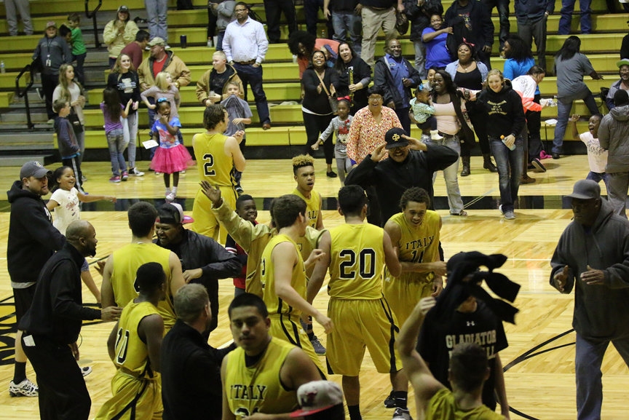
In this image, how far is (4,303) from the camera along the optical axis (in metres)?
17.8

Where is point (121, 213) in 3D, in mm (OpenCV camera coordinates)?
(-3023, 57, 25591)

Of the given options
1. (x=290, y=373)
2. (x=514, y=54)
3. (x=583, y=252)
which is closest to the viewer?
(x=290, y=373)

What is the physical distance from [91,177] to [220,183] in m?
15.2

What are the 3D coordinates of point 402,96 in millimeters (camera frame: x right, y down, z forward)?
(1520, -1952, 28120)

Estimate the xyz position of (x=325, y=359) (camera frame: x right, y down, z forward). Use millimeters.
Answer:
(90, 1270, 13923)

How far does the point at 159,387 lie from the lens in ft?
31.5

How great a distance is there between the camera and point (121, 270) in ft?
33.3

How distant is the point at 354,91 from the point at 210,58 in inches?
383

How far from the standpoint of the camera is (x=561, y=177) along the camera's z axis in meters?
26.8

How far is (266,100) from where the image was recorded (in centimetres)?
3309

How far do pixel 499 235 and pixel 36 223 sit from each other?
29.3 ft

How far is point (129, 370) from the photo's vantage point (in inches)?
369

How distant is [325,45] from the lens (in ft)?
95.5

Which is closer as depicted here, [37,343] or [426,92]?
[37,343]

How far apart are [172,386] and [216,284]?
4.04 m

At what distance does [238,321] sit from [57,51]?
1129 inches

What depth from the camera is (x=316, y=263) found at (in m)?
11.0

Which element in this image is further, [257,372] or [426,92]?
[426,92]

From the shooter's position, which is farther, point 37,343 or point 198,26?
point 198,26

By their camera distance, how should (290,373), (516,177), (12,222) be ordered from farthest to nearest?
(516,177), (12,222), (290,373)

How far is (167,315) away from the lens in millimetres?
10328

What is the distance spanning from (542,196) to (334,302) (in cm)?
1367
